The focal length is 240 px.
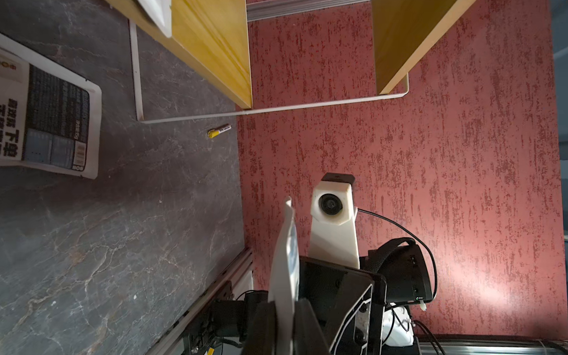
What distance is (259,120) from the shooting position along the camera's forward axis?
2.625 ft

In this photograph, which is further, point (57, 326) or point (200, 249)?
point (200, 249)

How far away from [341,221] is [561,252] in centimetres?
90.3

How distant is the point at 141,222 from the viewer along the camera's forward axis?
0.330 meters

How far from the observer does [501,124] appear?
70.0 cm

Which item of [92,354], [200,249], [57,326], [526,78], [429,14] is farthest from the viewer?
[526,78]

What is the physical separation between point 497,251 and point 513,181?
0.200 m

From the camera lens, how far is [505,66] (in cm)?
69.6

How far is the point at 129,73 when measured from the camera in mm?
325

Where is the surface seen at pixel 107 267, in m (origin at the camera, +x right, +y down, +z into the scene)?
(-0.201, 0.096, 0.272)

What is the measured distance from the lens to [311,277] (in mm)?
220

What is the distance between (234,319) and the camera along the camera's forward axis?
459 mm

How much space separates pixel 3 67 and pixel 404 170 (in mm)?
813

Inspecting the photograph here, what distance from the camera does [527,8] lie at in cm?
68.6

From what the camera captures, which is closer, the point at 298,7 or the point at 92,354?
the point at 92,354

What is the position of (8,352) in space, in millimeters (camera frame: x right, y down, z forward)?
(-212, 126, 184)

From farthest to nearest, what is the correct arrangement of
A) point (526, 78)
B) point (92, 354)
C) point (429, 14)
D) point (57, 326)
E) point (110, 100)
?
point (526, 78) → point (110, 100) → point (92, 354) → point (57, 326) → point (429, 14)

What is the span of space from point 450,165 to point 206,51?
779 mm

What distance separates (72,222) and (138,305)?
0.140 m

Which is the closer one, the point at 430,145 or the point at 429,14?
the point at 429,14

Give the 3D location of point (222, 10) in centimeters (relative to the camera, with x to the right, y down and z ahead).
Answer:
(-5.9, -15.0, 23.0)

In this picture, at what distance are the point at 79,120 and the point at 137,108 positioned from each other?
10.0 cm

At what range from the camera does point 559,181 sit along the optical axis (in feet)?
2.239
